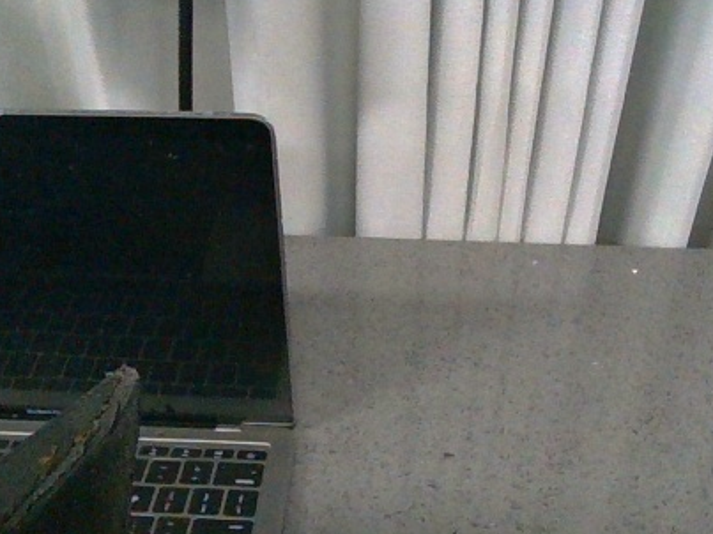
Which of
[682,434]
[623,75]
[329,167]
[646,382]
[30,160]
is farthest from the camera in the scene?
[329,167]

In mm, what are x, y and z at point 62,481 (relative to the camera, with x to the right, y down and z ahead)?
(-32, 23, 78)

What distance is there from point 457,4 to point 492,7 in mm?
26

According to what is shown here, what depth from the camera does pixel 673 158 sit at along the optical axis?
1.903 feet

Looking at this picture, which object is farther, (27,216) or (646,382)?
(646,382)

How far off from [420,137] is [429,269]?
0.110 m

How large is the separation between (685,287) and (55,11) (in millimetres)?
557

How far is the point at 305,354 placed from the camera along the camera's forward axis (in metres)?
0.499

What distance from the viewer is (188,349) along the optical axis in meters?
0.391

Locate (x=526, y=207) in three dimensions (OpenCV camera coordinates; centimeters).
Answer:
(14.8, -5.2, 61.0)

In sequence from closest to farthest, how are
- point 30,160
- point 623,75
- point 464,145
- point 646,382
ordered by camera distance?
1. point 30,160
2. point 646,382
3. point 623,75
4. point 464,145

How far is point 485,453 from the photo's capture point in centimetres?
42.3

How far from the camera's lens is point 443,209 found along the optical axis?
0.611 m

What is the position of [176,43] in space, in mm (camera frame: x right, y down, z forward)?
(-145, -181, 559)

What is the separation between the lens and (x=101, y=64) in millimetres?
543

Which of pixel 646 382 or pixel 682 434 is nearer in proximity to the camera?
pixel 682 434

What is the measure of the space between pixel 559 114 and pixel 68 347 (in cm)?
39.3

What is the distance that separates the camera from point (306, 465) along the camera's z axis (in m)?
0.416

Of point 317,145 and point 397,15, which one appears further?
point 317,145

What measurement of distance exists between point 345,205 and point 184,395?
27.4cm

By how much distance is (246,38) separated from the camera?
1.752ft

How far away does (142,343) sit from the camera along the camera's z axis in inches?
15.39

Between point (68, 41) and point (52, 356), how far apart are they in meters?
0.287
